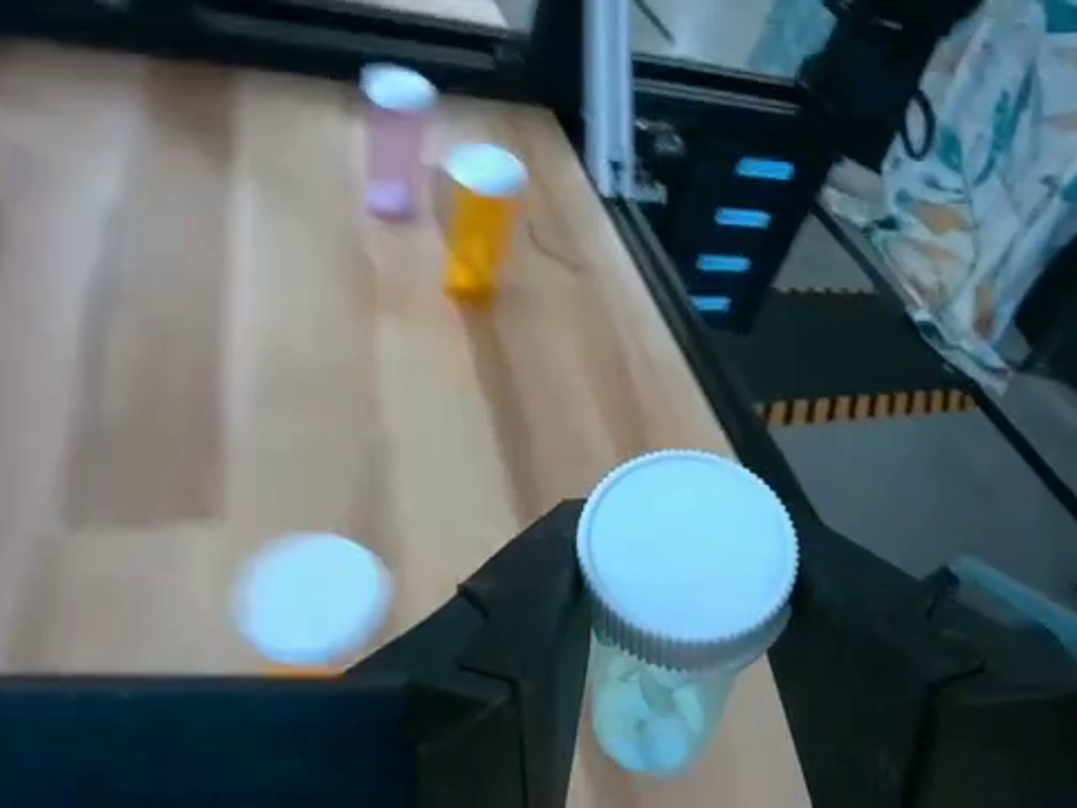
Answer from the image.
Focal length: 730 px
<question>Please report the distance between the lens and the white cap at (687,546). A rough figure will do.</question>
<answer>The white cap at (687,546) sits about 87 mm away.</answer>
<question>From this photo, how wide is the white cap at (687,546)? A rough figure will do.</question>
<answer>Best guess: 26 mm.</answer>
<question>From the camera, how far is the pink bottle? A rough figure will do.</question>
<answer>Around 307 mm.</answer>
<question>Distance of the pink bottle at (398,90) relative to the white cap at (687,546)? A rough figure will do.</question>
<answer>Looks like 286 mm.</answer>
